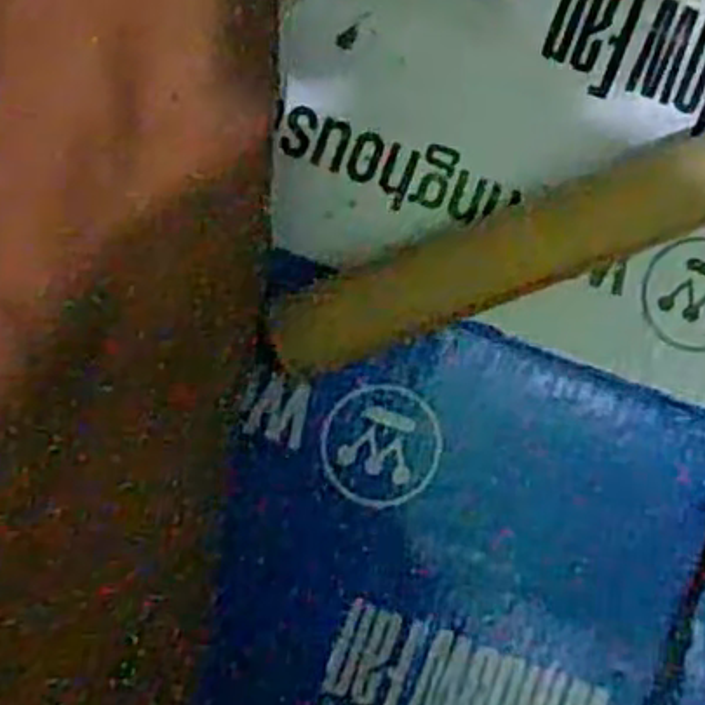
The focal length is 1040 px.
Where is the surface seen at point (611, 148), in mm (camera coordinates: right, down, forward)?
(78, -61, 308)

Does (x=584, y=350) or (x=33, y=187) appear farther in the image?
(x=584, y=350)

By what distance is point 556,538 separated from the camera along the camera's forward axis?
12.75 inches

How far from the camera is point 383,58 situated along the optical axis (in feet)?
0.984

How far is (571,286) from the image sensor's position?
316mm

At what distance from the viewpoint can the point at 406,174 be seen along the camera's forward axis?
0.306 meters

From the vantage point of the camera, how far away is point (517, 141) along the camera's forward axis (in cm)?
30.7

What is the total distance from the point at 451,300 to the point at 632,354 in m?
0.058

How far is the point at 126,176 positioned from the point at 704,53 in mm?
173

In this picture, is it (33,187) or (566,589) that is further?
(566,589)

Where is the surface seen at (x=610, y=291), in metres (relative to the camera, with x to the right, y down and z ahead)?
(0.078, -0.019, 0.316)

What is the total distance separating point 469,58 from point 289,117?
0.185ft

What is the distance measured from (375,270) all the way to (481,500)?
0.254 ft

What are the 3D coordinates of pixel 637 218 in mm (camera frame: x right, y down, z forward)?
(86, -40, 312)

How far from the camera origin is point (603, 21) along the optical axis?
0.302 metres

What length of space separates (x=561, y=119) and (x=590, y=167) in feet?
0.056

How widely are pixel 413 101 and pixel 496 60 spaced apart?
0.092ft

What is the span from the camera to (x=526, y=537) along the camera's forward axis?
1.061ft

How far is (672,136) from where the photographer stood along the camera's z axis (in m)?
0.308

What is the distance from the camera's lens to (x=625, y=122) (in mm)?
307
